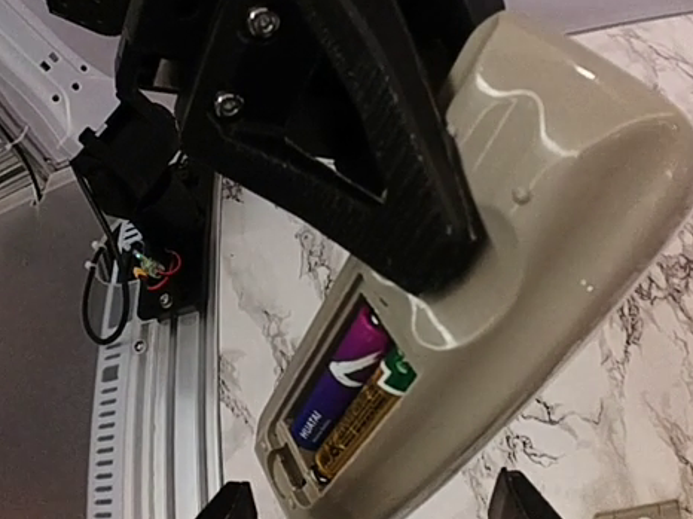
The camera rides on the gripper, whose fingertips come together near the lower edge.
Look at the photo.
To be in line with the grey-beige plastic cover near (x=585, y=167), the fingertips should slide 2.8 centimeters right.
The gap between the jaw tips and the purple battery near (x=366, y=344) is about 3.2 centimeters.
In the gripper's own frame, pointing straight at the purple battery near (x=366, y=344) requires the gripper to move up.
